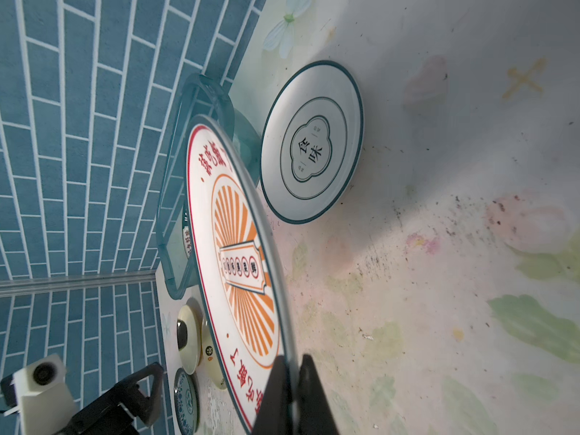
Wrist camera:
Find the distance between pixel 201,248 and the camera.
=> 8.7 in
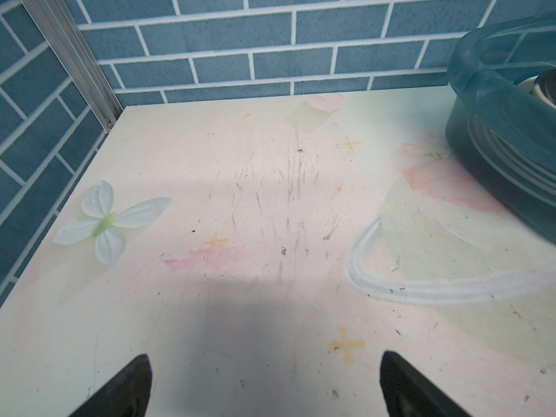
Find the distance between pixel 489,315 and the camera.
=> 6.8 in
